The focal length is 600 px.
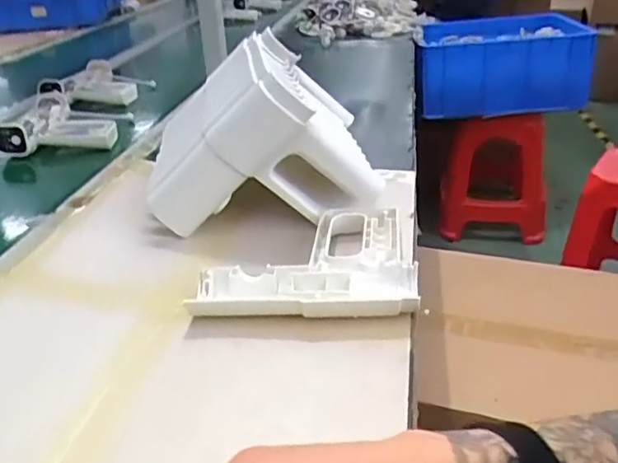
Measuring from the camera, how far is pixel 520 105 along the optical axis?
2.130m

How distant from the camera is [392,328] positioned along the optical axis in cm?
53.4

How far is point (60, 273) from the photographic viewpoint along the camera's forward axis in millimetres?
626

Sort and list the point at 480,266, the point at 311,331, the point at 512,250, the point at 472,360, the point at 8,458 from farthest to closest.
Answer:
1. the point at 512,250
2. the point at 480,266
3. the point at 472,360
4. the point at 311,331
5. the point at 8,458

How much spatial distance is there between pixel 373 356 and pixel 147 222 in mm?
365

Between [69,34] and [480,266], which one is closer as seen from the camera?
[480,266]

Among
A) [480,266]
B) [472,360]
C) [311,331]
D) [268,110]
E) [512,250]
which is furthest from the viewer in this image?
[512,250]

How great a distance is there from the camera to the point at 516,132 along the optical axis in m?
2.199

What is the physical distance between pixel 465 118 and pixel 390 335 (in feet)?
5.953

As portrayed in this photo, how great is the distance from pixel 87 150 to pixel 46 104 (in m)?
0.227

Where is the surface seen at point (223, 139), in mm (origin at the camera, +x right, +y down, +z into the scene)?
(-94, -102, 661)

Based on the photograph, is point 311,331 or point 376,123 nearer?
point 311,331

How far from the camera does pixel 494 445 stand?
30.6 cm

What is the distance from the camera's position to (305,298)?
1.725 feet

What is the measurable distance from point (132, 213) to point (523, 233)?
203.0 cm

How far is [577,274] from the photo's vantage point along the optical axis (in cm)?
120.9

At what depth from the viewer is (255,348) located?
519 mm

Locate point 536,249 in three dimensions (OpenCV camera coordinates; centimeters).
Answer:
(93.0, 7.2, 243.7)

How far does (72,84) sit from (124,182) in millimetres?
631

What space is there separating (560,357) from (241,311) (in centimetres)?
68.2

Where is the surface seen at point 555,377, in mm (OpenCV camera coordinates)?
(415, 246, 1003)

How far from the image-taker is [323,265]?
1.914 feet
